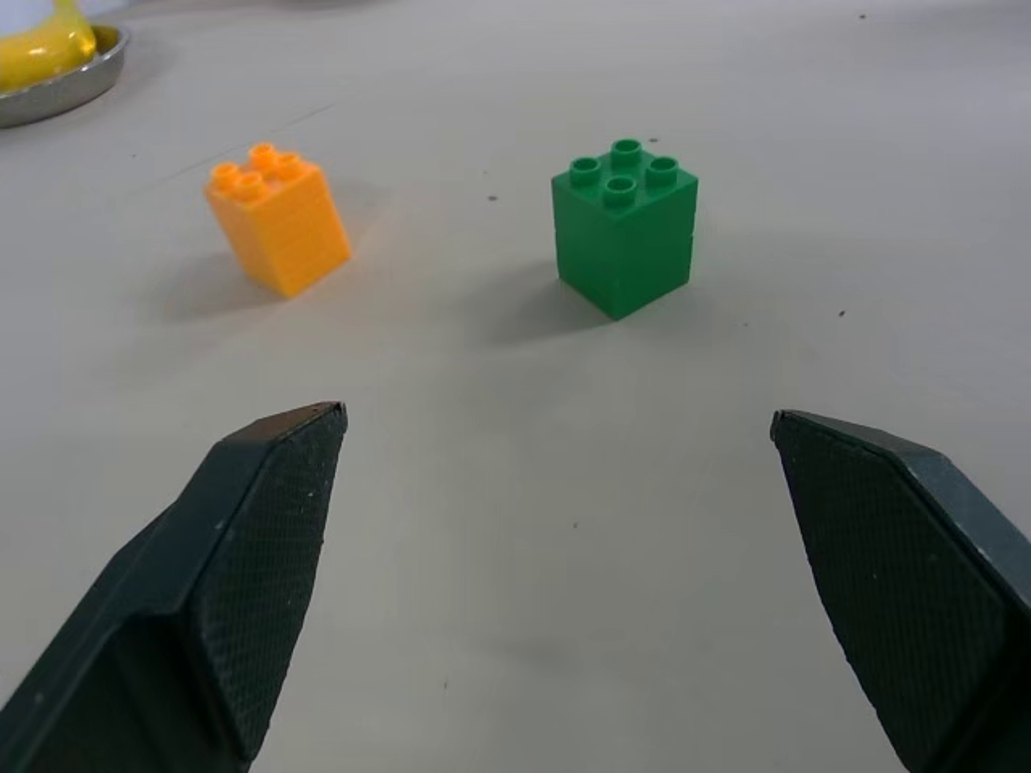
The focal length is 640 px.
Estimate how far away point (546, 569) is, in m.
0.144
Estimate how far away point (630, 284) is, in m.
0.203
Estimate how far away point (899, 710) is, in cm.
6.9
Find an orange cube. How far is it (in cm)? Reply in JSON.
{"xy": [274, 208], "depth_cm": 22.8}
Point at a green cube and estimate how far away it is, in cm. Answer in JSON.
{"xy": [624, 202], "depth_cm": 19.0}
